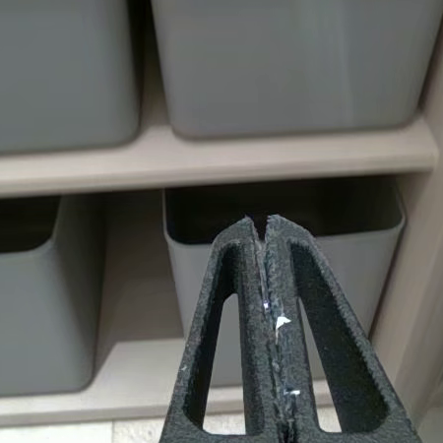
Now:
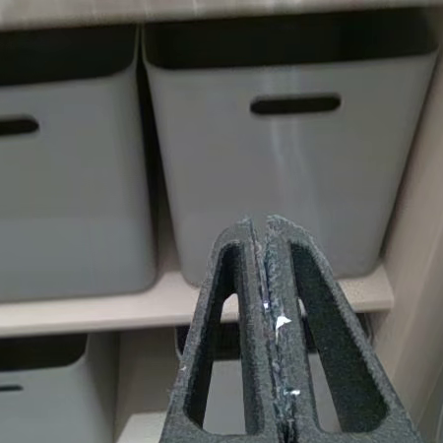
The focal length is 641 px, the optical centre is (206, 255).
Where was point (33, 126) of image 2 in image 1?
out of view
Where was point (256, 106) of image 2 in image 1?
out of view
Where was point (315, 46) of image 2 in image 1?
out of view
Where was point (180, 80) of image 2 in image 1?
out of view
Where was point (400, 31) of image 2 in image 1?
out of view
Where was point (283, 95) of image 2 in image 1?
out of view
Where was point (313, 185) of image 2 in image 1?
out of view
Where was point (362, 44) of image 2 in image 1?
out of view
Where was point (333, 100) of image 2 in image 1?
out of view
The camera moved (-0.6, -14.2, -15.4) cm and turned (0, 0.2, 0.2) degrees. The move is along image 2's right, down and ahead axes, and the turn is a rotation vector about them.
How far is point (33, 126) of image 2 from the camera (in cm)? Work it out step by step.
In image 1: out of view, so can't triangulate
Estimated depth ≈ 56.3 cm
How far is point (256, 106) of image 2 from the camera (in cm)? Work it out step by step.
In image 1: out of view, so can't triangulate
Estimated depth ≈ 56.0 cm
